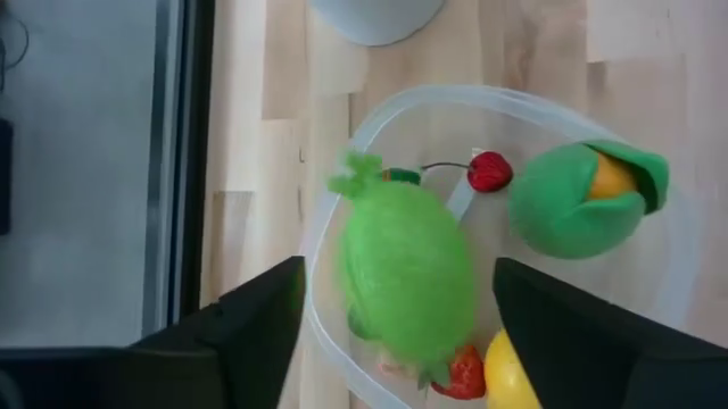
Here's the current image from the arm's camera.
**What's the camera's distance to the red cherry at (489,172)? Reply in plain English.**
9.8 inches, roughly.

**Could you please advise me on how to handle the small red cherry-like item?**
Grip its round body gently rather than pulling on its thin stem.

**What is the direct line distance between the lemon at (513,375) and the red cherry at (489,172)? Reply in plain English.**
approx 5.0 inches

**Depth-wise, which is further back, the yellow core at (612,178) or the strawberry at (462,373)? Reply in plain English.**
The strawberry is the more distant one.

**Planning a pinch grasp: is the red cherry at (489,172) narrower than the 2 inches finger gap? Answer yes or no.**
Yes

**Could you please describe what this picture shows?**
A dark two-fingered gripper is above a translucent container of toy fruits and vegetables on a light wooden surface.

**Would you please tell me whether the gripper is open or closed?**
The gripper is open.

